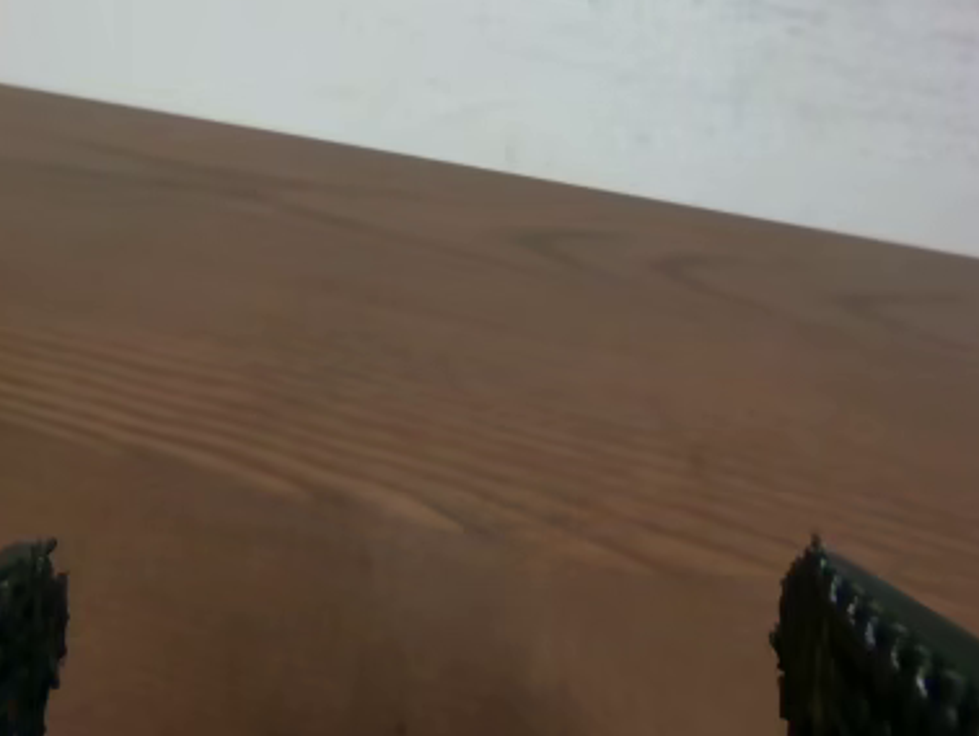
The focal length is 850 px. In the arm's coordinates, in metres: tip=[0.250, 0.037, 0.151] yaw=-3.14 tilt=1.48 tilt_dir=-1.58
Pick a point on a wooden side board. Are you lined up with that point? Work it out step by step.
Wooden side board: at (436, 423)
Going straight down, the gripper lands: below the image
Offset right in the image: about 0.022 m
Offset up in the image: about 0.227 m
Image right, in the arm's axes = (cos(yaw), sin(yaw)) = (cos(-3.14), sin(-3.14)) = (-1.000, -0.002)
Image up, in the arm's axes = (-sin(yaw), cos(yaw)) = (0.002, -1.000)
Move = offset right * image right + offset up * image up = 0.022 * (-1.000, -0.002) + 0.227 * (0.002, -1.000) = (-0.022, -0.227) m
Target = tip + move = (0.250, 0.037) + (-0.022, -0.227) = (0.228, -0.190) m
Distance to move = sqrt((-0.022)^2 + (-0.227)^2) = 0.228 m
Lined up (within 0.02 m)? 0.228 >= 0.02, so no
